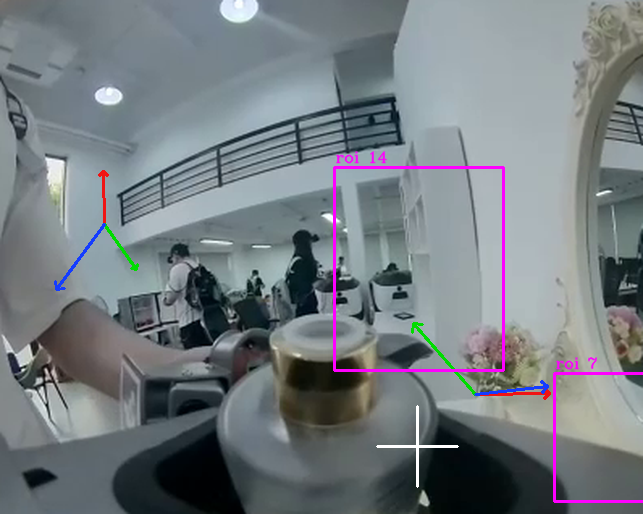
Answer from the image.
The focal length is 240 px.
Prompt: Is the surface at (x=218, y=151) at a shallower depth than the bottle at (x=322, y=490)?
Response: No

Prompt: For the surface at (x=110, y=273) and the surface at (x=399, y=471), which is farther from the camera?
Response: The surface at (x=110, y=273)

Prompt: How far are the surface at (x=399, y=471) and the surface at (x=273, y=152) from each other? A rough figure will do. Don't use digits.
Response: Four hundred twenty-one centimetres

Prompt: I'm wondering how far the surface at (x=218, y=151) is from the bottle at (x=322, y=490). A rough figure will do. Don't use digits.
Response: Four hundred seventy-seven centimetres

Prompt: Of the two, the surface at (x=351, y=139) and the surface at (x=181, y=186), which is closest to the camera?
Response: The surface at (x=351, y=139)

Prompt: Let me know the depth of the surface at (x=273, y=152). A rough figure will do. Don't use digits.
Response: Three hundred eighty-one centimetres

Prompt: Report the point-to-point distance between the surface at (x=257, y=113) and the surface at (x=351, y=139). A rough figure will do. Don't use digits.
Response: One hundred seventy-one centimetres

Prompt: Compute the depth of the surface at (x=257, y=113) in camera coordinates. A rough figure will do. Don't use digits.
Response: Three hundred eighty-nine centimetres

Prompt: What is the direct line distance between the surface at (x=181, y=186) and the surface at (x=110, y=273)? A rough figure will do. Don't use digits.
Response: Two hundred fifty-one centimetres

